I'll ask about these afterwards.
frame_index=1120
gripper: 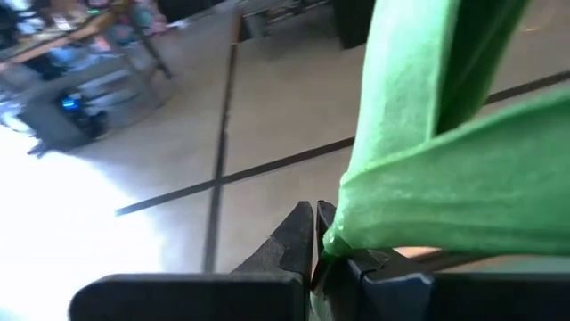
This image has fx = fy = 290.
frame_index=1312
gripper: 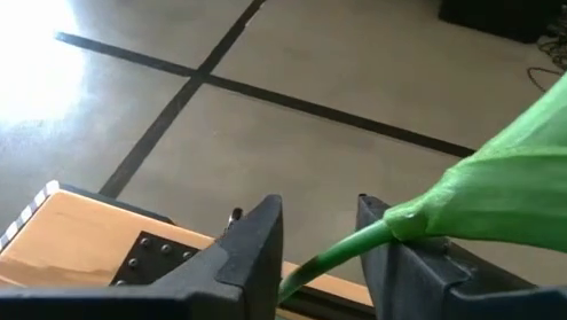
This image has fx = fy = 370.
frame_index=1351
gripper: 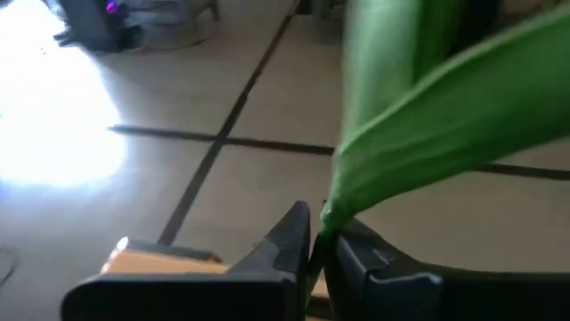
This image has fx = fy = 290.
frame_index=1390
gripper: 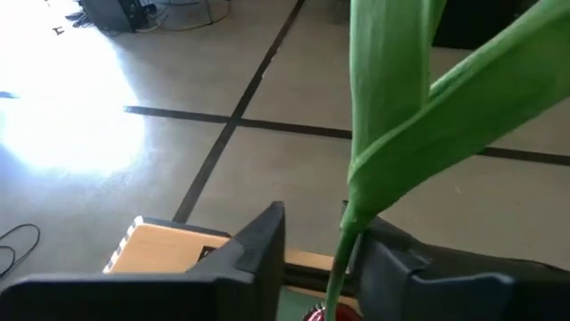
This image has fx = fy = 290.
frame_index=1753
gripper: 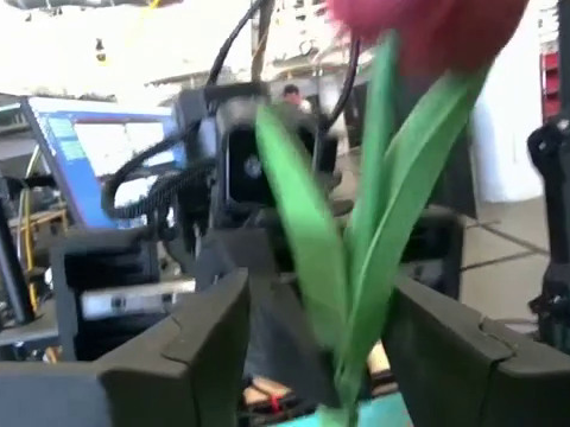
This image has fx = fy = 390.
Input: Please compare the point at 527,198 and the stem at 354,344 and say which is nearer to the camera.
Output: The stem at 354,344.
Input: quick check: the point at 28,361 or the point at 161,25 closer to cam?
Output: The point at 28,361.
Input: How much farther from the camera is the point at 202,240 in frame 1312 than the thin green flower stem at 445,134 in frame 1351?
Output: 0.9 ft.
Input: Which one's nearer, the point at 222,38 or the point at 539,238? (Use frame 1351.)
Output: The point at 539,238.
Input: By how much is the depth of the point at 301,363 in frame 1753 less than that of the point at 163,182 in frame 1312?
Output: 4.2 ft.
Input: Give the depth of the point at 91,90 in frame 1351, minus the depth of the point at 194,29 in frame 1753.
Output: -5.0 ft.
